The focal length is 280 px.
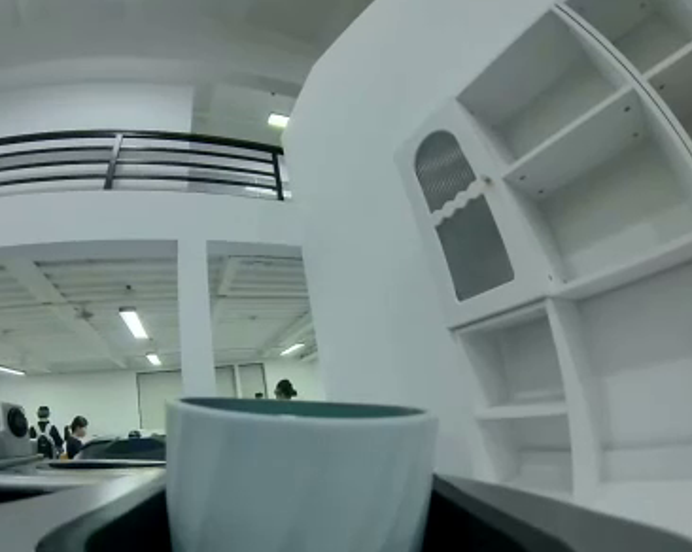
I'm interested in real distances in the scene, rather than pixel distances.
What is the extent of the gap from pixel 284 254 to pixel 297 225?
267mm

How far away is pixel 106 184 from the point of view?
189.6 centimetres

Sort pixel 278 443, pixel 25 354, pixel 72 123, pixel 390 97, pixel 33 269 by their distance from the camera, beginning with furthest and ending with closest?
pixel 25 354 > pixel 72 123 > pixel 33 269 > pixel 390 97 > pixel 278 443

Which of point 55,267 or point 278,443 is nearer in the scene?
point 278,443

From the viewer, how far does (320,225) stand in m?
2.112

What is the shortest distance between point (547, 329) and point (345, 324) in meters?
1.164

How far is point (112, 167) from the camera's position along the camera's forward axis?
6.493 ft

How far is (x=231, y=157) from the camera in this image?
2627 millimetres

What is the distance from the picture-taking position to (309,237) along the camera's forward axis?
7.497 ft

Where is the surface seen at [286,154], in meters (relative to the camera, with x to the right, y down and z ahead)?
(-0.553, -1.224, 2.794)

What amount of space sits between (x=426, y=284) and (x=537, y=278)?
621 mm

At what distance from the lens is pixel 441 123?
86.8 cm

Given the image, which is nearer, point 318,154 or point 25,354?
point 318,154

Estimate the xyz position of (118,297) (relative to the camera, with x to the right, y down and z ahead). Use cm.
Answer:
(-261.7, 13.7, 269.3)

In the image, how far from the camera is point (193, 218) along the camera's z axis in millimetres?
1994

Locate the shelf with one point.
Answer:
(628, 242)

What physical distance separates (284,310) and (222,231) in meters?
2.183

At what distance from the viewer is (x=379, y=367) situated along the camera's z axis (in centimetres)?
144.5
